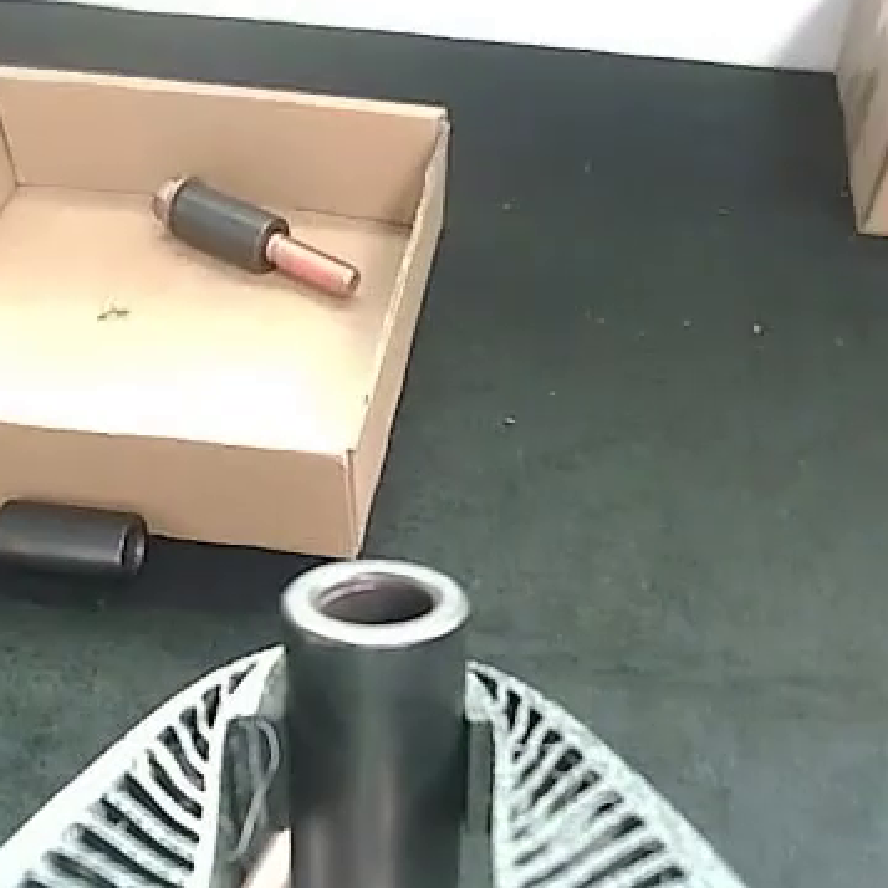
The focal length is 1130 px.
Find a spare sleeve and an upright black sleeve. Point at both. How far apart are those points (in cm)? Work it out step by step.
Spare sleeve: pixel (65, 533), depth ≈ 28.9 cm
Upright black sleeve: pixel (374, 789), depth ≈ 11.5 cm
Offset in the image plane ≈ 8.6 cm
Depth offset = 28.9 - 11.5 = 17.4 cm
Distance = sqrt(offset in the image plane^2 + depth offset^2) = sqrt(8.6^2 + 17.4^2) = 19.4 cm
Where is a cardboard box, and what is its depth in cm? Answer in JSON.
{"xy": [55, 458], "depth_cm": 28.4}
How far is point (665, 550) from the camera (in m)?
0.302
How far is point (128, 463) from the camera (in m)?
0.281
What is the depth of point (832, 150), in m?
0.427
